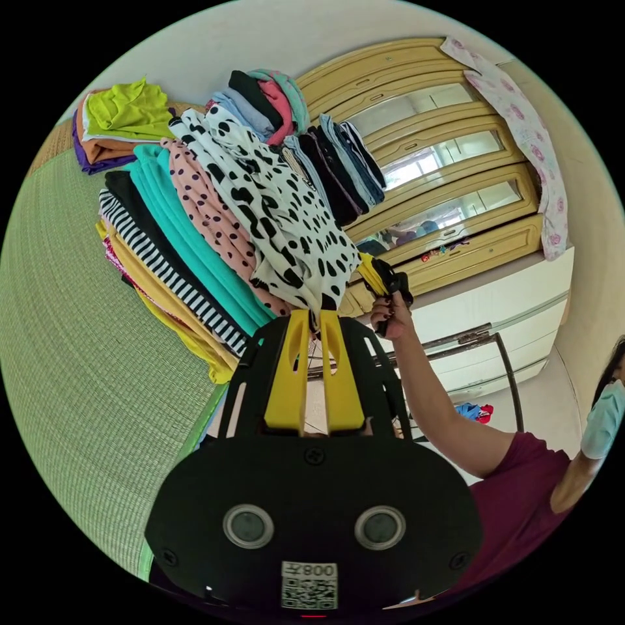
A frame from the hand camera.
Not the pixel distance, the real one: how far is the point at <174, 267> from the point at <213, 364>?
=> 21.4 cm
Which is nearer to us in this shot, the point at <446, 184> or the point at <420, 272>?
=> the point at <446, 184>
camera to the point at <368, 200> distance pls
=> 85.3 cm
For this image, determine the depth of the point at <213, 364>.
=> 35.0 cm
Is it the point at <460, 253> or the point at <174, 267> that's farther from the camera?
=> the point at <460, 253>
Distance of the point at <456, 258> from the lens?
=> 138.8 cm
